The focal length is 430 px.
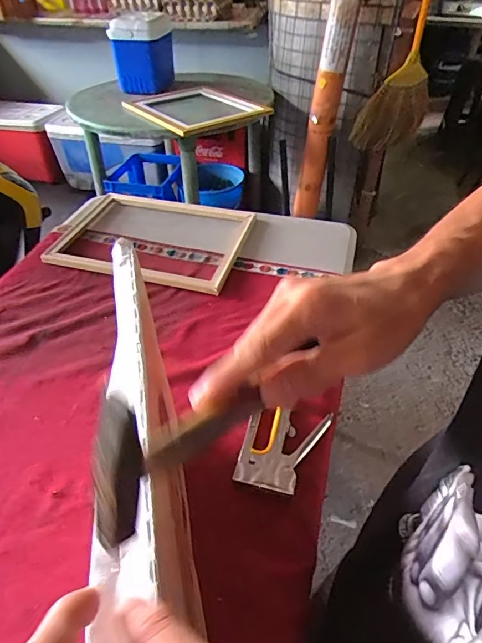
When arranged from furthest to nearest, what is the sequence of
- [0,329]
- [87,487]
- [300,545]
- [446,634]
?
[0,329] → [87,487] → [300,545] → [446,634]

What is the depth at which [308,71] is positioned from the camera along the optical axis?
182.1 centimetres

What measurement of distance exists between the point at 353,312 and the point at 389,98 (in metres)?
1.817

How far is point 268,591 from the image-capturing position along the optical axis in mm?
478

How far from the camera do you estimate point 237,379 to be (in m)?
0.214

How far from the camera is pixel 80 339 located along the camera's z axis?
2.494ft

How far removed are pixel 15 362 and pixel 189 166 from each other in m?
1.350

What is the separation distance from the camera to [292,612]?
46.9cm

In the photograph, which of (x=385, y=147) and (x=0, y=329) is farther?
(x=385, y=147)

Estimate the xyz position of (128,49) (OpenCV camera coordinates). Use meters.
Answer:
(-0.488, -1.178, 1.866)

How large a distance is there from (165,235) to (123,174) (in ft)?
4.234

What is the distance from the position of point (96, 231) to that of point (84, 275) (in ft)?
0.552

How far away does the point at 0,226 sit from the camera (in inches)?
52.06

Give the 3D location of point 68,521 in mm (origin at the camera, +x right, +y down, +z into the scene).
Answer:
(-215, 250, 538)

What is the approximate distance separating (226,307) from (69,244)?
39.1cm

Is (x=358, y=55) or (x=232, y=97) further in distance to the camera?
(x=232, y=97)

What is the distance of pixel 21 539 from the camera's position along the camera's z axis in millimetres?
521

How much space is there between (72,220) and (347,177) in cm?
141.7

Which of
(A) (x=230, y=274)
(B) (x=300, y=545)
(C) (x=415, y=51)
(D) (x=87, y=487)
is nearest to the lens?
(B) (x=300, y=545)

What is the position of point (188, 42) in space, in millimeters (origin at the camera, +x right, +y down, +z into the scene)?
(-276, -1453, 2247)

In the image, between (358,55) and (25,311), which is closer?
(25,311)

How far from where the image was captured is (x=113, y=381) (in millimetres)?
308

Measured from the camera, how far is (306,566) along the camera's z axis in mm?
502
